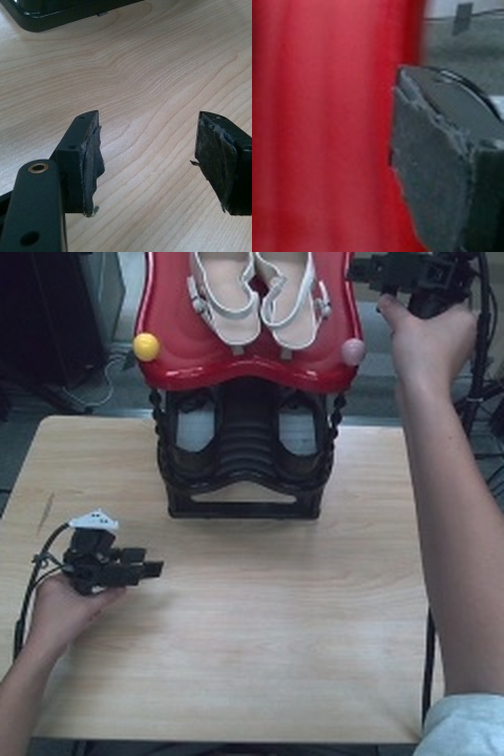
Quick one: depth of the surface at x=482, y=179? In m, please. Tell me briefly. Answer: About 0.08 metres from the camera.
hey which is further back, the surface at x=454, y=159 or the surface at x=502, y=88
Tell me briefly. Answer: The surface at x=502, y=88, I'd say.
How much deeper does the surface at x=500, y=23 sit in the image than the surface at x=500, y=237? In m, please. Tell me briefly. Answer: 1.57 metres behind.
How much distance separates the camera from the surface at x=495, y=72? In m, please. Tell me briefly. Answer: Estimated at 1.54 metres.
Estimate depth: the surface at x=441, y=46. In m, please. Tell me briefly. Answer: Roughly 1.65 metres.
